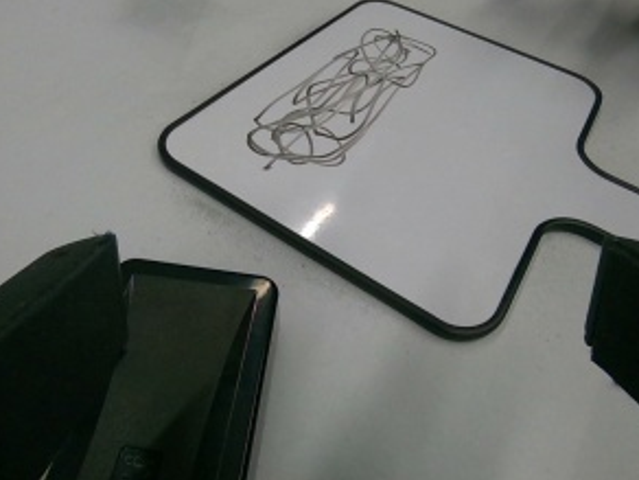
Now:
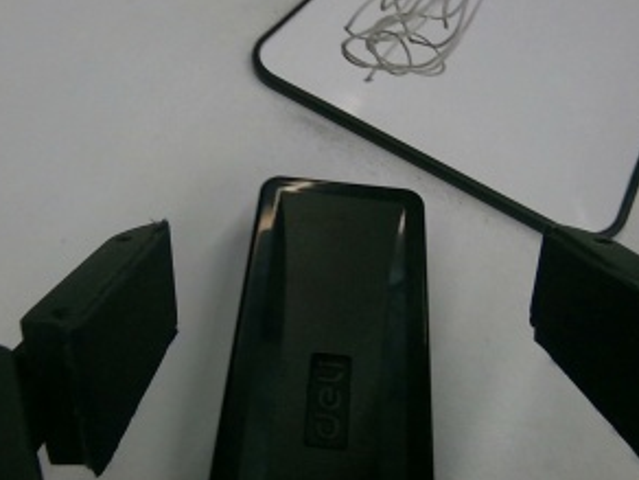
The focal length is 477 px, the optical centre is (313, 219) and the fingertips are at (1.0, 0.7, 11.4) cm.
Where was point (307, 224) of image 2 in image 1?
[150, 308]
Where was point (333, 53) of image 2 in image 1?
[238, 142]
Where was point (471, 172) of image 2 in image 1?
[354, 260]
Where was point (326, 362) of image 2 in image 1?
[134, 457]
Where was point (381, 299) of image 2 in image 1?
[210, 389]
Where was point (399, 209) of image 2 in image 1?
[250, 296]
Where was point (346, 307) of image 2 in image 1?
[170, 401]
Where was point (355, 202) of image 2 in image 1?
[205, 288]
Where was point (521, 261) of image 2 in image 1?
[394, 354]
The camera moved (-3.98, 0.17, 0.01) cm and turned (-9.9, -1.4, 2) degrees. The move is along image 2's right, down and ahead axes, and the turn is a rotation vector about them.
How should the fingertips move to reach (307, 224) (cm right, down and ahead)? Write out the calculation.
Match in image 1: (150, 308)
Lens distortion: small
Without the rotation = (150, 308) rotated by (9.9, 1.4, -2) degrees = (167, 229)
Disparity in x = 167 - 307 = -140 px
Pixels from centre = 167 - 313 = -146 px
Depth = (focal length · move right - pixels from centre · move ahead) / disparity = (477 · (-3.98) - (-146) · 0.01) / (-140) = (-1898.46 - (-1.46)) / (-140) = -1897 / (-140) = 13.6 cm
Right of the camera = (x - centre x) · depth / focal length = (307 - 313) · 13.6 / 477 = -0.2 cm
Down from the camera = (y - centre y) · depth / focal length = (224 - 219) · 13.6 / 477 = 0.1 cm
From the fingertips = (right, down, depth) - fingertips = (-0.2, 0.1, 13.6) - (1.0, 0.7, 11.4) = (-1.2, -0.6, 2.2) cm
Between the fingers? no
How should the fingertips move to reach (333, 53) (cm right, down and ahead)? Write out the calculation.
Match in image 1: (238, 142)
Lens distortion: small
Without the rotation = (238, 142) rotated by (9.9, 1.4, -2) degrees = (243, 57)
Disparity in x = 243 - 333 = -90 px
Pixels from centre = 243 - 313 = -70 px
Depth = (focal length · move right - pixels from centre · move ahead) / disparity = (477 · (-3.98) - (-70) · 0.01) / (-90) = (-1898.46 - (-0.7)) / (-90) = -1897.76 / (-90) = 21.1 cm
Right of the camera = (x - centre x) · depth / focal length = (333 - 313) · 21.1 / 477 = 0.9 cm
Down from the camera = (y - centre y) · depth / focal length = (53 - 219) · 21.1 / 477 = -7.3 cm
From the fingertips = (right, down, depth) - fingertips = (0.9, -7.3, 21.1) - (1.0, 0.7, 11.4) = (-0.1, -8.0, 9.7) cm
Between the fingers? no
